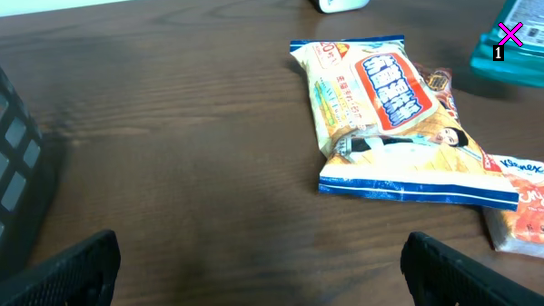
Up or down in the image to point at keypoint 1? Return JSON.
{"estimate": "up"}
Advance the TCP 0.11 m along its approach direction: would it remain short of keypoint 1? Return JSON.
{"estimate": true}
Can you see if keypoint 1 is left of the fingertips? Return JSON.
{"estimate": false}
